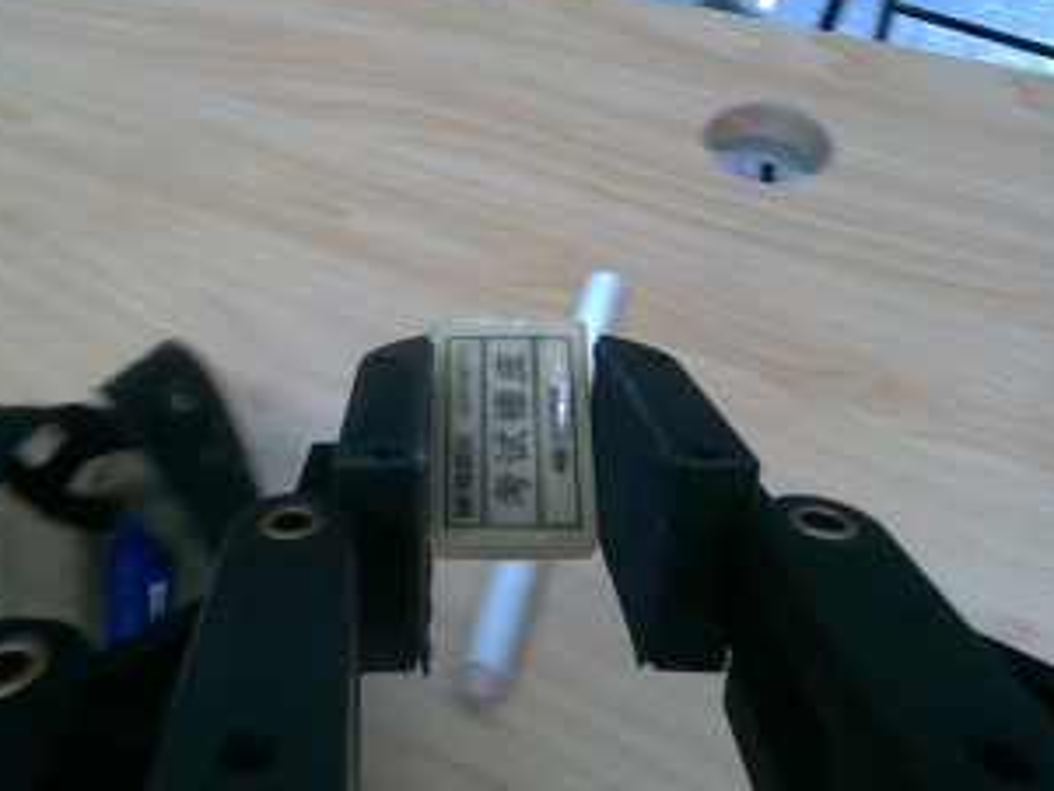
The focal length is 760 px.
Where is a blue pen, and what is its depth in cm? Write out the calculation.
Position in the image: (134, 554)
Edge pixels: (110, 577), (166, 577)
Apparent size = 166 - 110 = 56 px
Real size: about 1.6 cm
Depth = focal length * real size / apparent size = 760 * 1.6 / 56 = 21.7 cm
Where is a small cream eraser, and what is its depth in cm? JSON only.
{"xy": [512, 505], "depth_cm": 9.4}
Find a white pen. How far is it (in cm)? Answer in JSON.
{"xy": [495, 635], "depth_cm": 19.8}
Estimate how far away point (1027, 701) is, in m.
0.051
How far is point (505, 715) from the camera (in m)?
0.197
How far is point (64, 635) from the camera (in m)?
0.061
